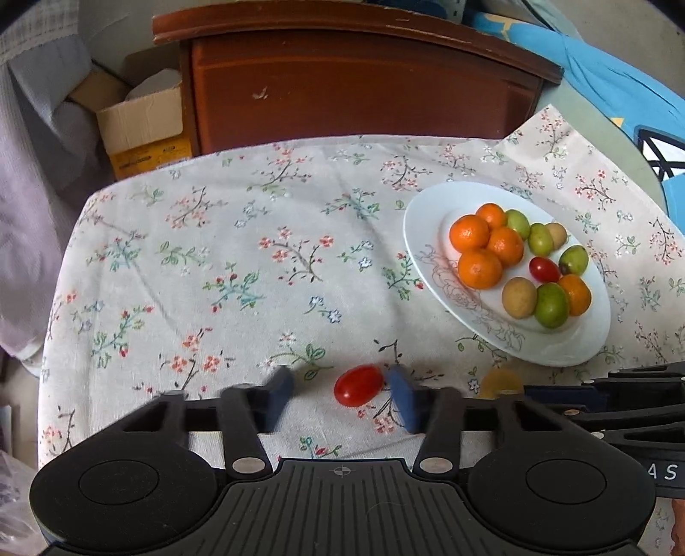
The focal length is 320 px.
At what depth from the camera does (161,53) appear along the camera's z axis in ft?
1.42

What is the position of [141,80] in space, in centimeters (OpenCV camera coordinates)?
(-42.1, -44.9, 45.4)

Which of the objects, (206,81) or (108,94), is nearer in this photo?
(206,81)

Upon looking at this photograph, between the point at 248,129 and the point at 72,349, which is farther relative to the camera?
the point at 248,129

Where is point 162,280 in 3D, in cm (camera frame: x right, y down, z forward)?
(-12.9, -1.1, 20.2)

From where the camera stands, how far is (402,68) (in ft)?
0.90

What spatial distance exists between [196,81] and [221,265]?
187 mm

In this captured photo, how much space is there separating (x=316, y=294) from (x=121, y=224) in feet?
0.63

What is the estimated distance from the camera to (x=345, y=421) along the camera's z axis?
0.16m

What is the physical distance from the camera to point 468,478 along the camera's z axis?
54 mm

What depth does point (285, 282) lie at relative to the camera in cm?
21.3

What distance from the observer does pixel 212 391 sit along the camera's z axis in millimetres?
161

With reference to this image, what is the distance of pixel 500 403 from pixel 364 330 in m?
0.12

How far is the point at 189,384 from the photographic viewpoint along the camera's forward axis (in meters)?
0.16

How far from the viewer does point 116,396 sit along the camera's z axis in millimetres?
146

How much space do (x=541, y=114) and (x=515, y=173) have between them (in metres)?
0.10

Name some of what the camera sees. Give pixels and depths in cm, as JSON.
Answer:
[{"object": "loose red tomato", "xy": [358, 385], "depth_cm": 15.9}, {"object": "floral-clothed counter", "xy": [240, 265], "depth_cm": 21.9}]

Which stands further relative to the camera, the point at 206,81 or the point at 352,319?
the point at 206,81
